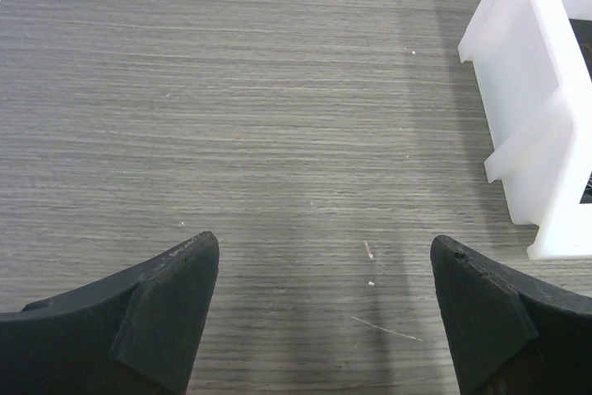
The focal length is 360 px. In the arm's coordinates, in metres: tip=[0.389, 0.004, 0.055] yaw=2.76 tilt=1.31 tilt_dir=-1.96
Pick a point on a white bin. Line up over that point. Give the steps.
White bin: at (544, 113)
Where the gripper would land: (321, 266)
Gap right in the image ~ 0.097 m
Gap up in the image ~ 0.055 m
Image right, in the arm's axes = (cos(yaw), sin(yaw)) = (cos(2.76), sin(2.76)) = (-0.928, 0.372)
Image up, in the arm's axes = (-sin(yaw), cos(yaw)) = (-0.372, -0.928)
Move = gap right * image right + gap up * image up = 0.097 * (-0.928, 0.372) + 0.055 * (-0.372, -0.928) = (-0.110, -0.015) m
Goal = tip + move = (0.389, 0.004) + (-0.110, -0.015) = (0.279, -0.011) m
Length of the move = sqrt((-0.110)**2 + (-0.015)**2) = 0.111 m
Lined up before the move (within 0.02 m)? 0.111 >= 0.02, so no
